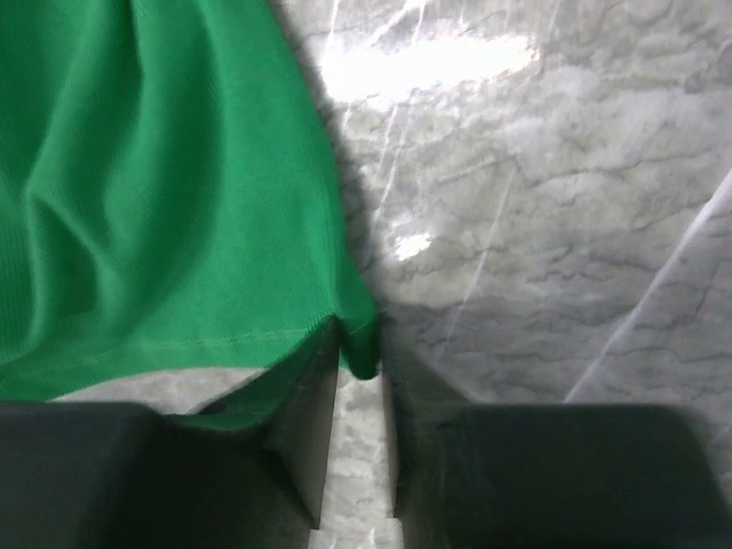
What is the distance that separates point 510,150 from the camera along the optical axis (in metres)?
0.115

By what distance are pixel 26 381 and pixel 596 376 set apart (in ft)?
0.824

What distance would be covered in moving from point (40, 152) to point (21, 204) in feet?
0.076

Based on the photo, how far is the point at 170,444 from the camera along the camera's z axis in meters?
0.039

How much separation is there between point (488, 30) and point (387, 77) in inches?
1.15

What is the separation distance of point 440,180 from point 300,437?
79 mm

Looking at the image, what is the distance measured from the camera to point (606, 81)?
10.0cm

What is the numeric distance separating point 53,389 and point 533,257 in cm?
23.4

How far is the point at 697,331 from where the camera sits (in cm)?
10.8

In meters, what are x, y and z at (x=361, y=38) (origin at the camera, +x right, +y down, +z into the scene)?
(-0.004, -0.064, 0.123)

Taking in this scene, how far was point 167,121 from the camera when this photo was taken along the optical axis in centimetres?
14.4

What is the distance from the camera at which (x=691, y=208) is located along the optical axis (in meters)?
0.101

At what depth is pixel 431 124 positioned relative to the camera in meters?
0.122

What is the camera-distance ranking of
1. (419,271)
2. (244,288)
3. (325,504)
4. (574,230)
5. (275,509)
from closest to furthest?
1. (275,509)
2. (574,230)
3. (419,271)
4. (244,288)
5. (325,504)

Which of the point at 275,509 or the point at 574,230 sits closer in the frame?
the point at 275,509

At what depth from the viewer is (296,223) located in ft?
0.482

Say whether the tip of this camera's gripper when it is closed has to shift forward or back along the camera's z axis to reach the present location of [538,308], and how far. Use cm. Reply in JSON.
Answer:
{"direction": "back", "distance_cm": 2.4}

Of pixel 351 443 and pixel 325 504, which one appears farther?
pixel 325 504

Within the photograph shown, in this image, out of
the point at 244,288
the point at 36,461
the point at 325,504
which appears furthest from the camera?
the point at 325,504

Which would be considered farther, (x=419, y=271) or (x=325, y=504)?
(x=325, y=504)

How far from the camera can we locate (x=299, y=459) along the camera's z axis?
0.079 metres

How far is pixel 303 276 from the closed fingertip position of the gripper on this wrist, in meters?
0.026

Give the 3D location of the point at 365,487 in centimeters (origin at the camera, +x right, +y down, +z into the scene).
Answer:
(-0.4, 8.8, 18.4)

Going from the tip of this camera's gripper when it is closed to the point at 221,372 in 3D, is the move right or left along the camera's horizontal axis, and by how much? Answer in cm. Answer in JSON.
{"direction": "left", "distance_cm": 6.4}

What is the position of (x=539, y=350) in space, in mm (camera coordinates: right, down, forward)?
(47, 23, 129)

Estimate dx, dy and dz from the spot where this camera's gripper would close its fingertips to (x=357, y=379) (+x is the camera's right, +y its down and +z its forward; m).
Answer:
(-0.001, 0.018, 0.006)

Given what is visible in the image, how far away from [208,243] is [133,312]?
0.054 m
